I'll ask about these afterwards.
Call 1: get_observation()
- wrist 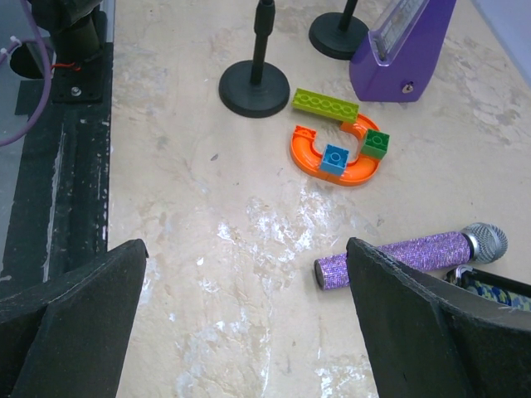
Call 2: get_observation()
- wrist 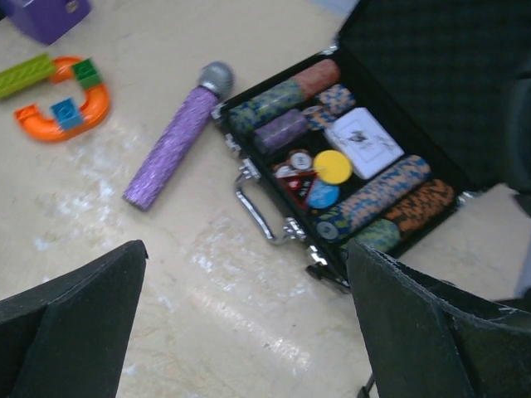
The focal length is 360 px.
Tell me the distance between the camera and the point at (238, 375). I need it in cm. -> Maybe 40.9 centimetres.
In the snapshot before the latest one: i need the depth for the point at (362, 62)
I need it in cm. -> That's 57.4 centimetres.
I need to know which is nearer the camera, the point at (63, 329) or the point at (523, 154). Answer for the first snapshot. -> The nearer one is the point at (63, 329).
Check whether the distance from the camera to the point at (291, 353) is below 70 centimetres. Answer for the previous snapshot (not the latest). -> Yes
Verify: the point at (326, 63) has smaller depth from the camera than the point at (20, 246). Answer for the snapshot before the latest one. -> No
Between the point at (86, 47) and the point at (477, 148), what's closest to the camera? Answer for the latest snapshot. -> The point at (477, 148).
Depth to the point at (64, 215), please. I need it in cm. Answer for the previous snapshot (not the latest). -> About 42.5 centimetres.
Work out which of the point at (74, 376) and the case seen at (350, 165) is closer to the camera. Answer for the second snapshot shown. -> It looks like the point at (74, 376) is nearer.
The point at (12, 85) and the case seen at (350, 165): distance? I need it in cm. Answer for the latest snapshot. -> Just about 47.9 centimetres.
